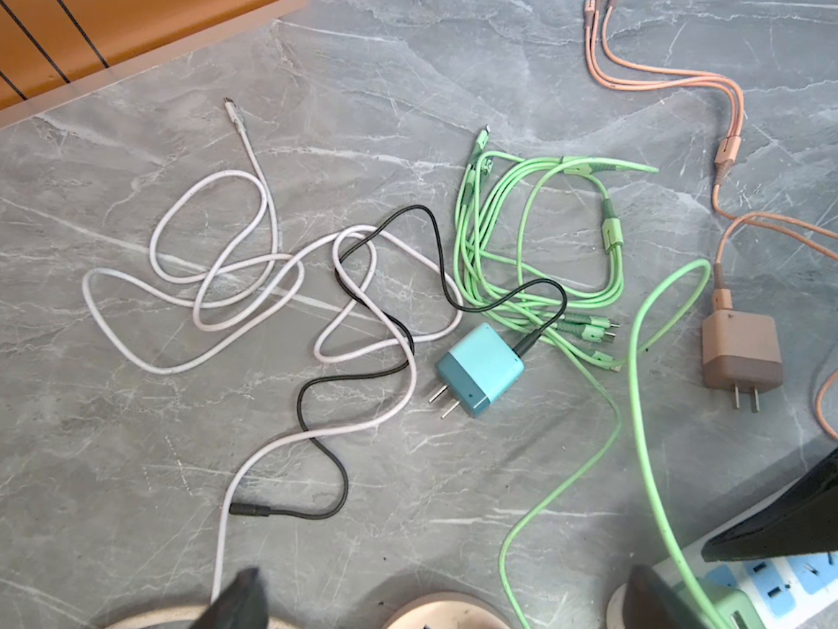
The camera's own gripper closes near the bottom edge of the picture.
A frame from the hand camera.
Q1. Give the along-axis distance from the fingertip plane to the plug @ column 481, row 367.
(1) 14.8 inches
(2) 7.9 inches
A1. (2)

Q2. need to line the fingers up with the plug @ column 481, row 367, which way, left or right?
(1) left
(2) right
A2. (2)

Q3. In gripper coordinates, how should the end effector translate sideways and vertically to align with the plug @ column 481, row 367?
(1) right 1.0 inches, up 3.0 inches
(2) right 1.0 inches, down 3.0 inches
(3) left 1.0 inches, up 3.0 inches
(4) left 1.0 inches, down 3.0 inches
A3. (2)

